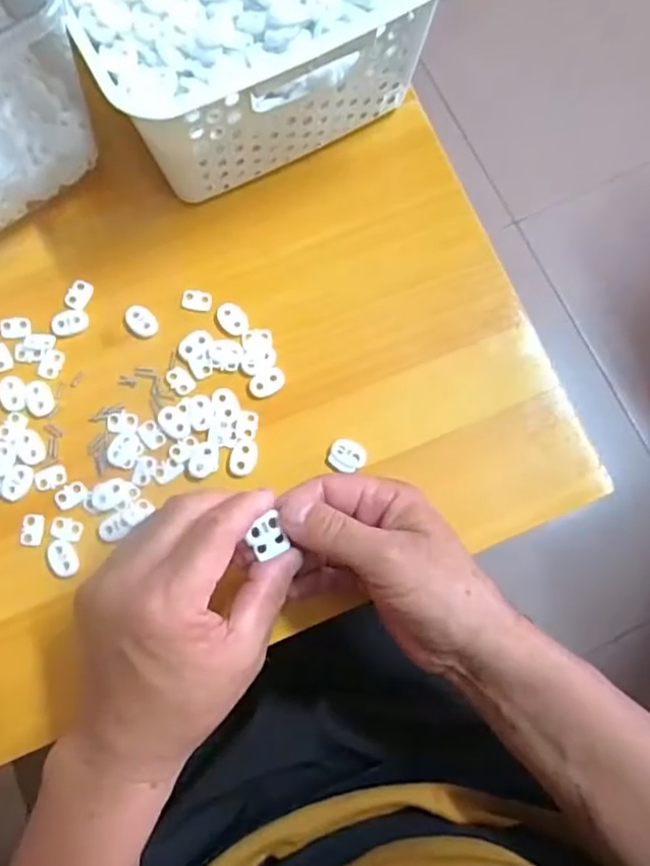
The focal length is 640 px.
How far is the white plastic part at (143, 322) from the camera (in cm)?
40.9
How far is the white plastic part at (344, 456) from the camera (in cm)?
39.4
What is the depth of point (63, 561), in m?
0.378
